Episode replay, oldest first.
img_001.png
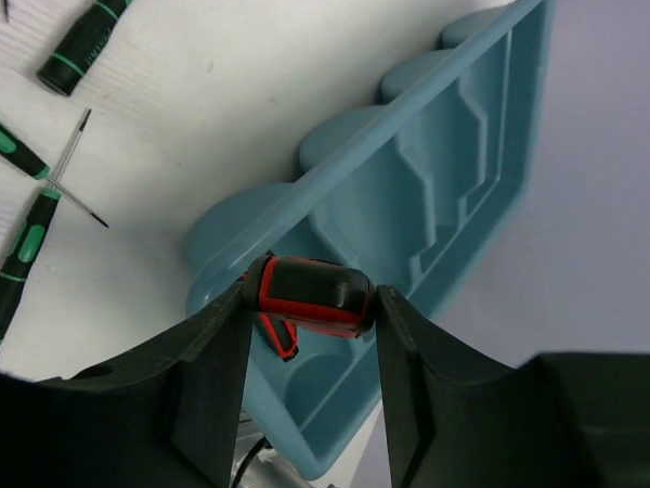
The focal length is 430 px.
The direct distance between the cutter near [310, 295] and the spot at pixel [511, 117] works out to 21 in.
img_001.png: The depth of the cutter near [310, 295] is 5 in.
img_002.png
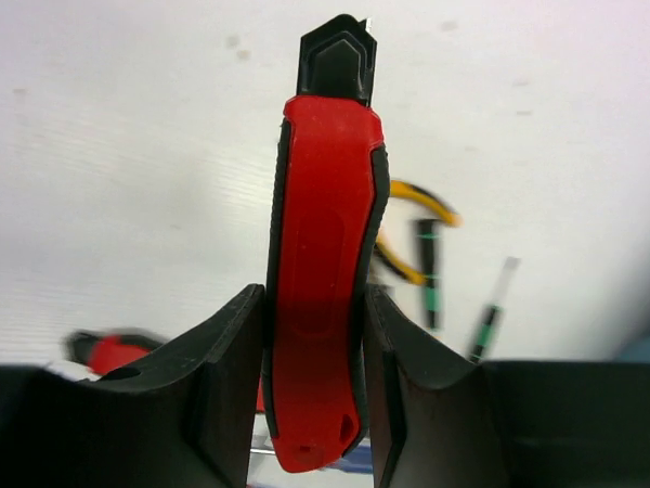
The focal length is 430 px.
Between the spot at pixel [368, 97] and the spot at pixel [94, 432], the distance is 4 in.
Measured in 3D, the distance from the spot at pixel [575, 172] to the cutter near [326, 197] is 16 in.
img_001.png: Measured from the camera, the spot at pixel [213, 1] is 10 in away.
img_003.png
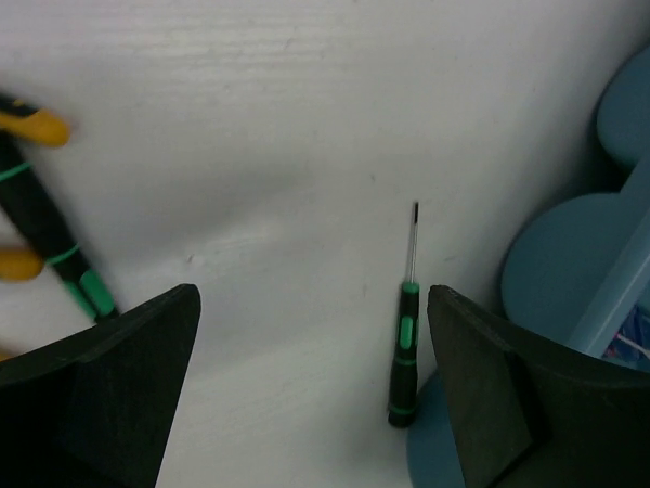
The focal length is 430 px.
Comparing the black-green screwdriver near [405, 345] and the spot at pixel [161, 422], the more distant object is the black-green screwdriver near [405, 345].
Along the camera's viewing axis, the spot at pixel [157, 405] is 5 in out.
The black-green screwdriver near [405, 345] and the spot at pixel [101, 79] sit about 8 in from each other.
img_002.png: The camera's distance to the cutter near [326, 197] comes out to 5 in.
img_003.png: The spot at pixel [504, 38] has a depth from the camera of 9 in.
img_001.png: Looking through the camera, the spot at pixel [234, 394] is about 5 in away.
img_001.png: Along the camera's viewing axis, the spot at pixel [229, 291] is 5 in out.
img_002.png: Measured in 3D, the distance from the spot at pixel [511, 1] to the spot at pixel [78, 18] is 14 in.
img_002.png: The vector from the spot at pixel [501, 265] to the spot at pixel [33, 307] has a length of 15 in.
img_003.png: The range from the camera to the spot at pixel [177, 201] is 7 in.
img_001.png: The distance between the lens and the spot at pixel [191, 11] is 10 in.
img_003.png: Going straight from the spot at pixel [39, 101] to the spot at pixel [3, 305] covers 3 in.
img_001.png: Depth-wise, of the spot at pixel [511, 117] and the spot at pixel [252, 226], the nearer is the spot at pixel [252, 226].
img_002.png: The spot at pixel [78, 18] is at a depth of 11 in.
